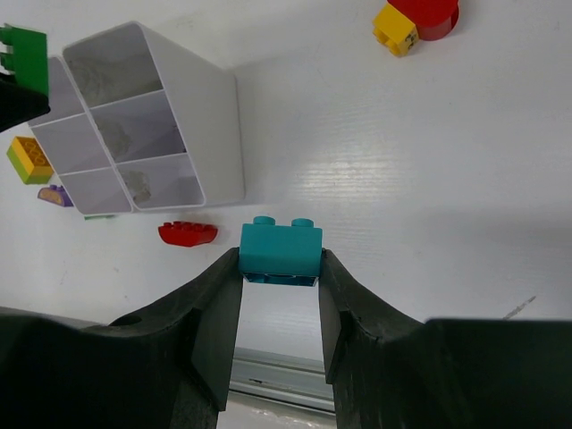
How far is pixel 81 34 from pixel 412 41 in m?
0.450

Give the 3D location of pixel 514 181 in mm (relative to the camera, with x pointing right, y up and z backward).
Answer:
(179, 24, -283)

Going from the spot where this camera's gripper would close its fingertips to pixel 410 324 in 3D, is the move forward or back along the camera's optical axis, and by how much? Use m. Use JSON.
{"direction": "back", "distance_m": 0.077}

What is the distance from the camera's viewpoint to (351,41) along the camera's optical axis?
1.078 ft

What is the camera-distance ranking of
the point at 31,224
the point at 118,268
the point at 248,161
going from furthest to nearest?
the point at 31,224 > the point at 118,268 > the point at 248,161

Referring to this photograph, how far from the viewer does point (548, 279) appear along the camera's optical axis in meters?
0.278

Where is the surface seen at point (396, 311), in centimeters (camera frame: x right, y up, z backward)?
(2.4, -2.3, -8.2)

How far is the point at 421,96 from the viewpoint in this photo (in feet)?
1.007

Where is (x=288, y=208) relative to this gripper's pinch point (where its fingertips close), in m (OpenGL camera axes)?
(0.000, 0.023, -0.222)

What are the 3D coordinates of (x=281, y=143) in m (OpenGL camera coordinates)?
(-0.012, 0.072, -0.368)

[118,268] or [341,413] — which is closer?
[341,413]

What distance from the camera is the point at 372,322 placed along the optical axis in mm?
73

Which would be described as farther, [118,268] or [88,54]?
[118,268]

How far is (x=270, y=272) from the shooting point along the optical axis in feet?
0.436

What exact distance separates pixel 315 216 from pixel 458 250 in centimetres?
13.7

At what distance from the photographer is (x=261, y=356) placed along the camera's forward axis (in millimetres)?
402

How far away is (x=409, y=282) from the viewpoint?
32.4 centimetres

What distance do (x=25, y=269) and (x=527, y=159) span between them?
2.388 ft

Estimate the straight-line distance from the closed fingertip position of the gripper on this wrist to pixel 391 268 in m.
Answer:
0.209

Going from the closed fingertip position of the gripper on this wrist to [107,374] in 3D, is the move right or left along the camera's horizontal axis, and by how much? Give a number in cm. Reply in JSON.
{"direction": "left", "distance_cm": 2.0}

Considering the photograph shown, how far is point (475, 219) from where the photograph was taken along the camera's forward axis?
29.7 cm

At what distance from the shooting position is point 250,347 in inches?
16.00

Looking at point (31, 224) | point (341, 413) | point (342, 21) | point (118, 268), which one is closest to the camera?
point (341, 413)

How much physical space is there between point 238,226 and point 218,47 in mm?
202

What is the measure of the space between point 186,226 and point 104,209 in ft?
0.346

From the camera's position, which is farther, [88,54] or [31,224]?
[31,224]

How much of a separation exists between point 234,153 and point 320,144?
93 mm
